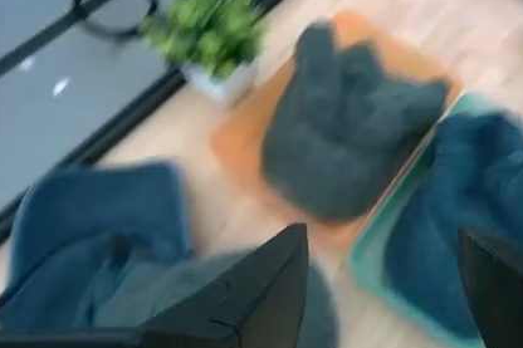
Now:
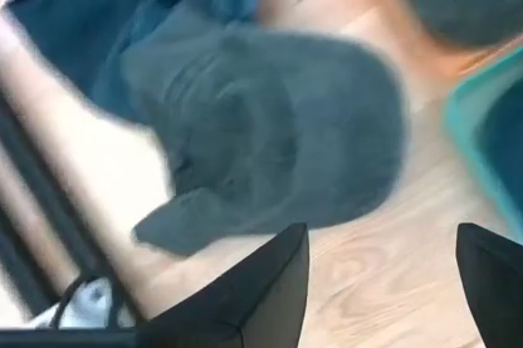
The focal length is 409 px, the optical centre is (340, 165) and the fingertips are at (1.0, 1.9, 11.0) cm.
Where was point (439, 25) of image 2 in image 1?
[326, 212]
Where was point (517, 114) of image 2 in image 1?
[400, 252]
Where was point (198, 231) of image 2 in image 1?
out of view
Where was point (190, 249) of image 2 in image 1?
out of view
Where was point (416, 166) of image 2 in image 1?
[349, 319]
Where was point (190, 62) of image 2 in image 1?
[157, 300]
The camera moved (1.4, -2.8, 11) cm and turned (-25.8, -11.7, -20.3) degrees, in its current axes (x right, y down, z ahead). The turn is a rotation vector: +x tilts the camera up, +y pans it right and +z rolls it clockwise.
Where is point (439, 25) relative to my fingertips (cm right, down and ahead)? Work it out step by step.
Same point in image 1: (326, 212)
Lens distortion: small, but there's too little parallax to triangulate reliably
Depth by eye ≈ 32.1 cm
Right of the camera = (x − centre x) × depth ÷ focal length = (439 − 340) × 32.1 ÷ 409 = 7.8 cm
Down from the camera = (y − centre y) × depth ÷ focal length = (25 − 165) × 32.1 ÷ 409 = -11.0 cm
From the fingertips = (right, down, depth) − fingertips = (7.8, -11.0, 32.1) − (1.0, 1.9, 11.0) = (6.8, -12.9, 21.1) cm
Would the fingertips close on that exact spot? no
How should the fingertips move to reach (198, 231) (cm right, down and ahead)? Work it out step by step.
Same point in image 1: out of view, so can't triangulate
Depth by eye ≈ 31.4 cm
Right of the camera = (x − centre x) × depth ÷ focal length = (198 − 340) × 31.4 ÷ 409 = -10.9 cm
Down from the camera = (y − centre y) × depth ÷ focal length = (231 − 165) × 31.4 ÷ 409 = 5.1 cm
From the fingertips = (right, down, depth) − fingertips = (-10.9, 5.1, 31.4) − (1.0, 1.9, 11.0) = (-11.9, 3.2, 20.4) cm
Would the fingertips close on that exact spot? no
